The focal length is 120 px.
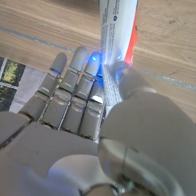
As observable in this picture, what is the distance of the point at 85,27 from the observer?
0.261 metres

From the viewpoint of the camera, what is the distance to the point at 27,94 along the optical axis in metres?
0.552

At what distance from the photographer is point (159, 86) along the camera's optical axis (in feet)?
1.362

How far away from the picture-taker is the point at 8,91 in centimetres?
54.5

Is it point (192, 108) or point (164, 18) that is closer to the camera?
point (164, 18)

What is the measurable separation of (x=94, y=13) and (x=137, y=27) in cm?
8.2

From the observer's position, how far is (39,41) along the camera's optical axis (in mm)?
346

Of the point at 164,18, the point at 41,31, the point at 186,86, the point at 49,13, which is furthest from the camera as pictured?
the point at 186,86

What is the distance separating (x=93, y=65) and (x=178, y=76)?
291 millimetres

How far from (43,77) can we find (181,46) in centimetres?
53.1

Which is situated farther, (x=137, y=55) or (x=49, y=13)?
(x=137, y=55)

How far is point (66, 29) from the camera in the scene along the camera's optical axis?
0.280 metres

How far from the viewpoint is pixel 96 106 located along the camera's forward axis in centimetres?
12.1

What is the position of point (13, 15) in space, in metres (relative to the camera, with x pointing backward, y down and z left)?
(-0.273, -0.188, 0.207)

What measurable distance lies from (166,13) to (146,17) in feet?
0.084

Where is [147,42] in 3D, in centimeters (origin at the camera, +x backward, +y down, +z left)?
(-26.4, -10.0, -9.2)

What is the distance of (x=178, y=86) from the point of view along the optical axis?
1.264 ft

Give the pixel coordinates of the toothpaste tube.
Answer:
[118,32]
